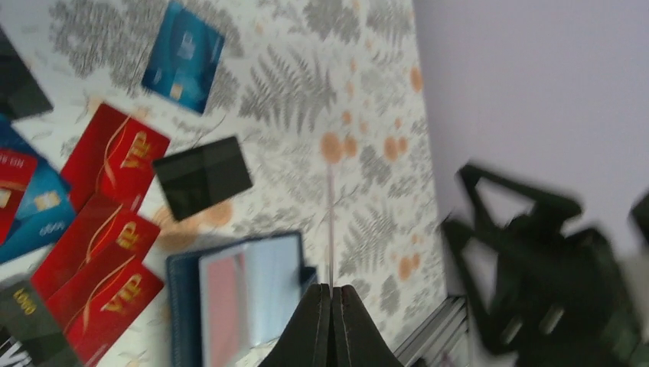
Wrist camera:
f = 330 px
Check the length of the black card at column 203, row 176. Give it in inches.
=> 3.1 in
which of the black card at column 203, row 176 and the red VIP card at column 106, row 168 does the camera see from farther away
=> The black card
Please work out how wide the black card at column 203, row 176 is. Give it in inches.
=> 2.0 in
